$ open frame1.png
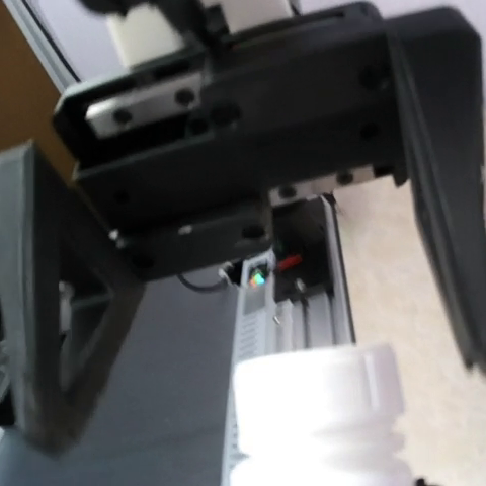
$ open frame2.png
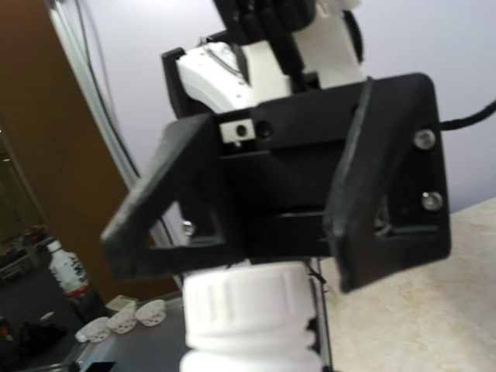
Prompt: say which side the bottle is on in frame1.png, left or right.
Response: Right

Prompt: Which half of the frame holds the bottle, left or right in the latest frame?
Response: Left

